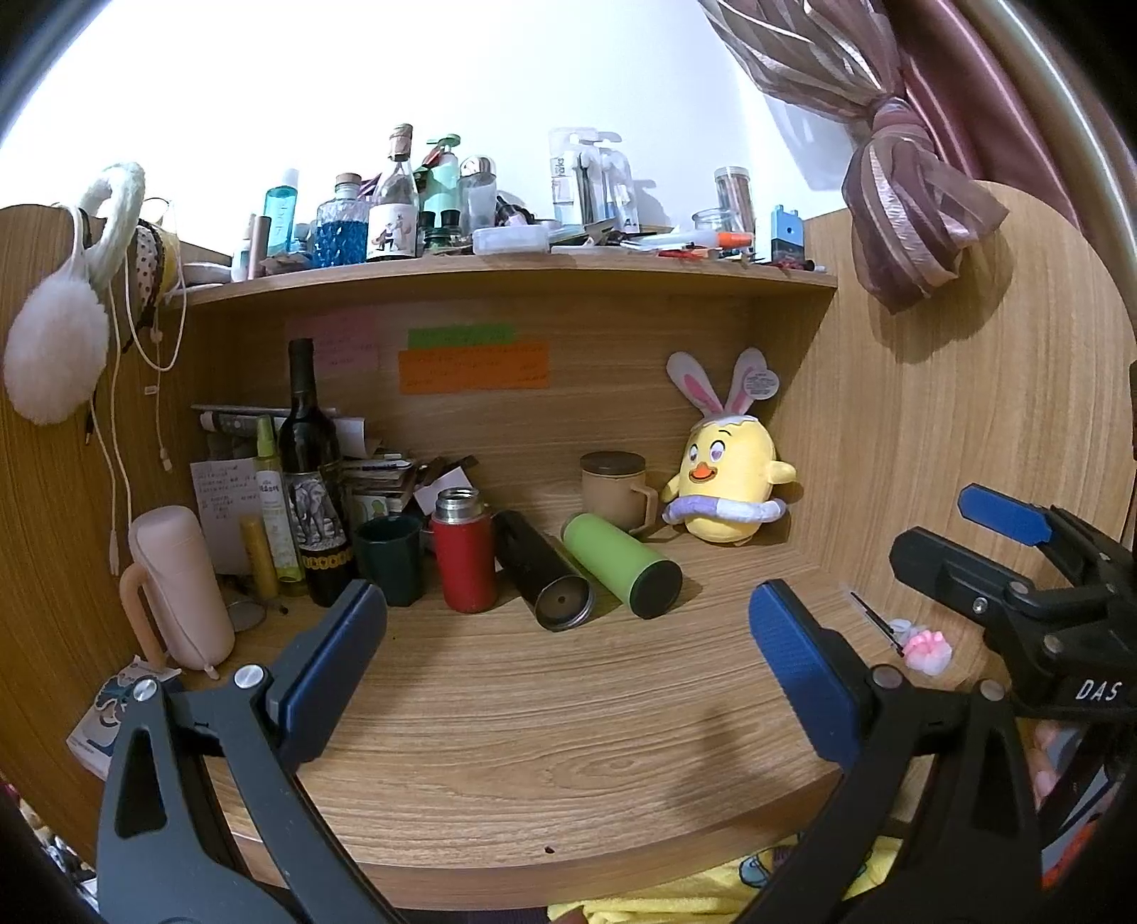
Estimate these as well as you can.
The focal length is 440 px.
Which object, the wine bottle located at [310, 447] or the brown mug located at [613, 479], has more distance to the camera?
The brown mug

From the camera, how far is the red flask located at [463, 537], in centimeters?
41.9 cm

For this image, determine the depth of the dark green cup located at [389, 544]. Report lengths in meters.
0.415 m

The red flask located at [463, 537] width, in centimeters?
6.0 cm

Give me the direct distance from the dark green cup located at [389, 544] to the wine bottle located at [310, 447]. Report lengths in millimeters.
130 mm

